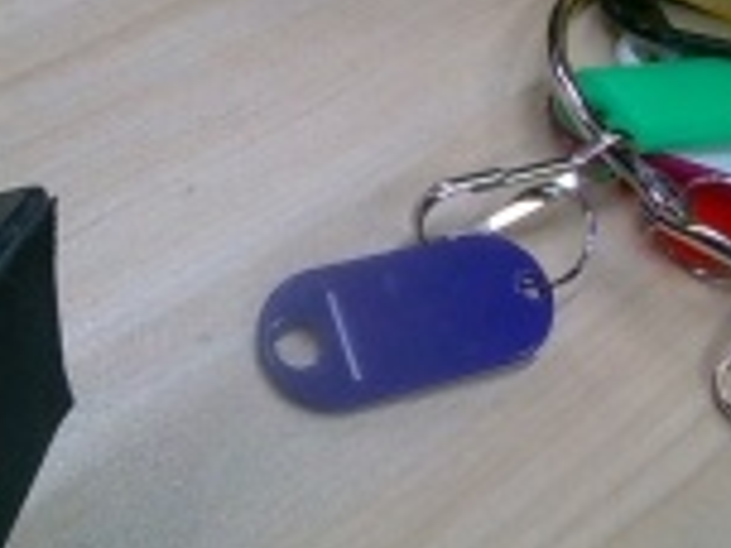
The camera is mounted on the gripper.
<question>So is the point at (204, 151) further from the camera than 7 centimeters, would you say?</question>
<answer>yes</answer>
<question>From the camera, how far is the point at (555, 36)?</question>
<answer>The point at (555, 36) is at a depth of 18.8 centimeters.</answer>
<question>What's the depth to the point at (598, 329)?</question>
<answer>As far as I can tell, the point at (598, 329) is 17.4 centimeters from the camera.</answer>
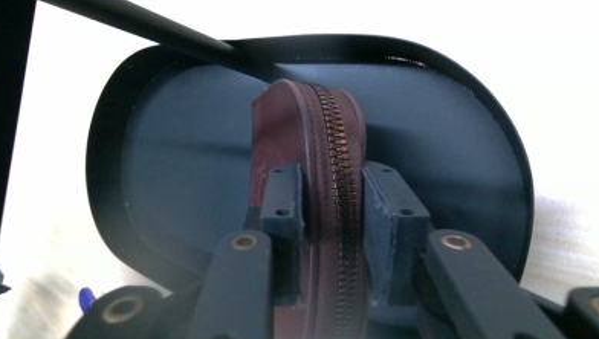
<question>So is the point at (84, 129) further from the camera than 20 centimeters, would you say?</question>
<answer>yes</answer>
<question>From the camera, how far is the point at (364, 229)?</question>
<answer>The point at (364, 229) is at a depth of 10.0 centimeters.</answer>
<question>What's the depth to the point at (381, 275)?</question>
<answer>As far as I can tell, the point at (381, 275) is 8.2 centimeters from the camera.</answer>
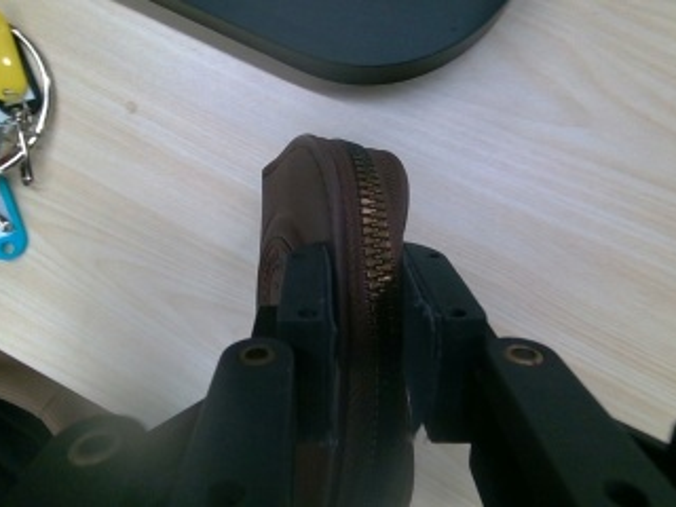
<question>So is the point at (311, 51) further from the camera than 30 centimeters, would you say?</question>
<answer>no</answer>
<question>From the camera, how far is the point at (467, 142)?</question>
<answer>The point at (467, 142) is at a depth of 22.1 centimeters.</answer>
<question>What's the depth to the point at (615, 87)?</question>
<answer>As far as I can tell, the point at (615, 87) is 21.5 centimeters from the camera.</answer>
